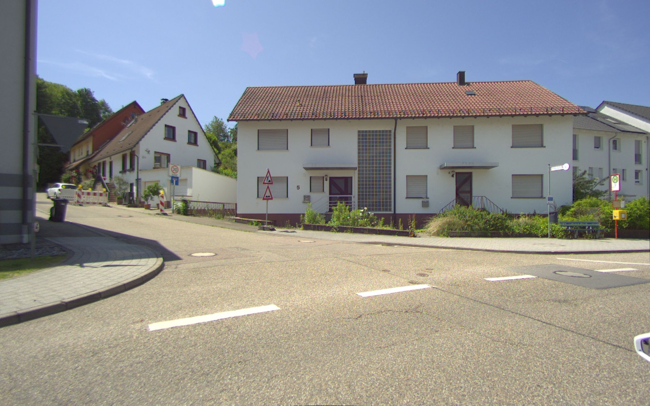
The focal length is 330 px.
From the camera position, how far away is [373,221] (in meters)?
18.1

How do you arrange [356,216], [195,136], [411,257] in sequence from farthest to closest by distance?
[195,136] → [356,216] → [411,257]

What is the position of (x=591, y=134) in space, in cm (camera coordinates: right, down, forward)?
(2404, -624, 3039)

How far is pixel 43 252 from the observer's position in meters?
7.31

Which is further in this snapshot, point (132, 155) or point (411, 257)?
point (132, 155)

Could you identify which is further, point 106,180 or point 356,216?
point 106,180

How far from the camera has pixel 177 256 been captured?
8041 millimetres

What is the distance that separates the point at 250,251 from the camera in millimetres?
9507

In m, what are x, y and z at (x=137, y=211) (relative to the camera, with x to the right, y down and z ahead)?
(-11.88, 0.39, 20.90)

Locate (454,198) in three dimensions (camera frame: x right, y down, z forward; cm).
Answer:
(731, -41, 1920)

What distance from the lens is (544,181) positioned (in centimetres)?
1894

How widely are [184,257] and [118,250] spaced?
5.21ft

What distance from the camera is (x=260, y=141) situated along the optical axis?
19.9 metres

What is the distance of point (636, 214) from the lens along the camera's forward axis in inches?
637

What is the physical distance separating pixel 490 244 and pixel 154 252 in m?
10.8

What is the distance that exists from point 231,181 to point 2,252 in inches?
839

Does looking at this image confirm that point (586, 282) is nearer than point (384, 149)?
Yes

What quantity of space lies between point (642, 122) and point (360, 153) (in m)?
31.3

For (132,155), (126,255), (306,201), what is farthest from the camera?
(132,155)

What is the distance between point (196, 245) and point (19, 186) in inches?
185

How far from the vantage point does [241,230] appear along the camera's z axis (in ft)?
50.1

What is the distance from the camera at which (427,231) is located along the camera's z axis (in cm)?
1542

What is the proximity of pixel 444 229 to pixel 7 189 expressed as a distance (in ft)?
49.8
